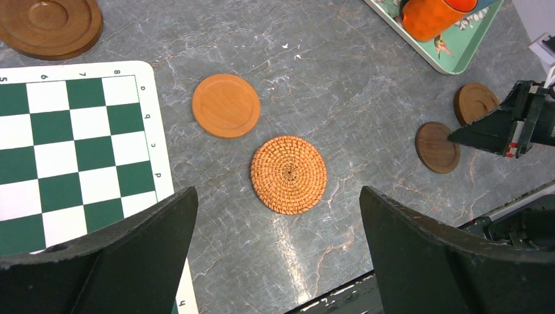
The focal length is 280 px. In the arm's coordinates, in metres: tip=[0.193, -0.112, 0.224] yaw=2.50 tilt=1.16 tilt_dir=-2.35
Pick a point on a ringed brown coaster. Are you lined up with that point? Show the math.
Ringed brown coaster: at (288, 166)
Going straight down, the gripper lands at: (229, 215)
Error right in the picture ≈ 0.075 m
Error up in the picture ≈ 0.066 m
Picture right, in the arm's axes = (cos(yaw), sin(yaw)) = (cos(2.50), sin(2.50)) = (-0.801, 0.598)
Picture up, in the arm's axes = (-sin(yaw), cos(yaw)) = (-0.598, -0.801)
Move = error right × picture right + error up × picture up = 0.075 × (-0.801, 0.598) + 0.066 × (-0.598, -0.801) = (-0.100, -0.008) m
Target = tip + move = (0.193, -0.112) + (-0.100, -0.008) = (0.093, -0.120) m
Distance to move = √((-0.100)² + (-0.008)²) = 0.100 m
Lined up (within 0.02 m)? 0.100 ≥ 0.02, so no
